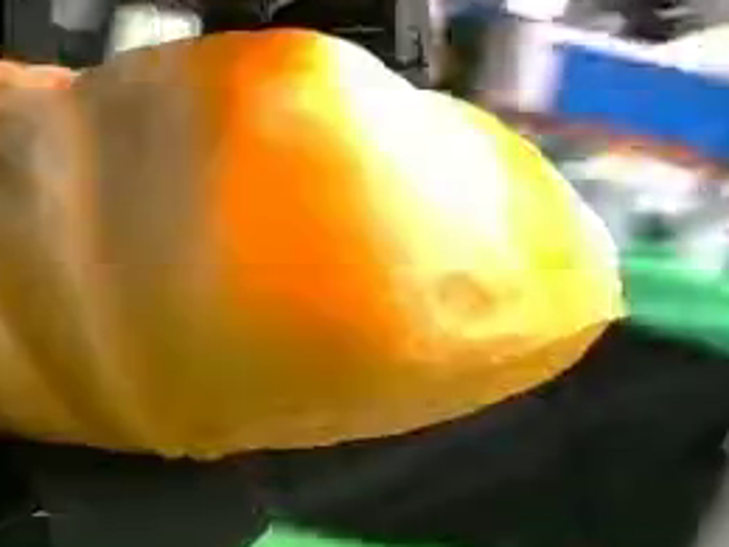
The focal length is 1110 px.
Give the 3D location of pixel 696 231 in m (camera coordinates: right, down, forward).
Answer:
(0.290, -0.039, 1.002)

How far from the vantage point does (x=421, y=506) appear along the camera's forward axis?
94.7cm

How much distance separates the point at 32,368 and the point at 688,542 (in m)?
0.969

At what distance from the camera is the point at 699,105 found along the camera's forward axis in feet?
3.360

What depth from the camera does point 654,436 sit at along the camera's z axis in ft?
3.139

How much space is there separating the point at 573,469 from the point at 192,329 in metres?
0.900

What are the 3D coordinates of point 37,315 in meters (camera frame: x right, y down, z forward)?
(-0.027, 0.003, 0.088)

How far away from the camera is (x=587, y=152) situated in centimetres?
104.8

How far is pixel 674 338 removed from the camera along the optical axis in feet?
3.078

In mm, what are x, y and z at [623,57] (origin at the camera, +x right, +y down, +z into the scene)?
(236, -200, 1026)

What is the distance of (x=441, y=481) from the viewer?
0.944 meters

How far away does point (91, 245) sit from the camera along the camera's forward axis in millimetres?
89

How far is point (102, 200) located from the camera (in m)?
0.091

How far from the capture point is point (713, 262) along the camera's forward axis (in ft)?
3.230

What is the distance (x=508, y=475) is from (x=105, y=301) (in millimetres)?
888
